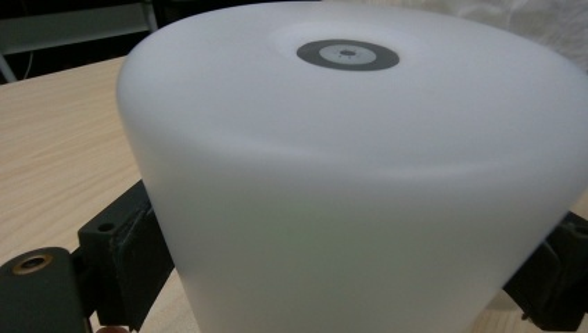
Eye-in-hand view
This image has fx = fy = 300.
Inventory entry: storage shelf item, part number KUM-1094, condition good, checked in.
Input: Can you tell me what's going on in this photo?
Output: A smooth white tapered object with a grey ring on top stands over a light wood-grain surface, with dark gripper parts on either side of it.
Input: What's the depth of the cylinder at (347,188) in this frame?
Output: 2.8 cm
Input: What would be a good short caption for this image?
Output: White tapered object between dark gripper fingers
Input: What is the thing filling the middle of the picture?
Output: It is a smooth, white, rounded object that tapers toward the bottom, with a grey ring on its top.
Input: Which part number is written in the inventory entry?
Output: KUM-1094
